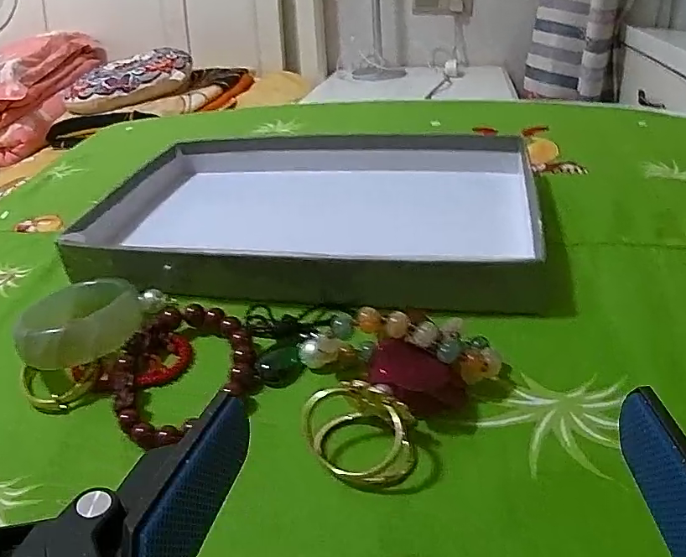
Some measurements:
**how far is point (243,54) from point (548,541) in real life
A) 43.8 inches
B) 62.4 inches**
B

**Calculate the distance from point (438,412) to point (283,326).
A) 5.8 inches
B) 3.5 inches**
B

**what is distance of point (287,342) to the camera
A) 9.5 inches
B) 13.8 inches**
A

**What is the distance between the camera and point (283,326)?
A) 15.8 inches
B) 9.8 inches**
B

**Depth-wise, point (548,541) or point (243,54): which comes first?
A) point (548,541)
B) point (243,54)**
A

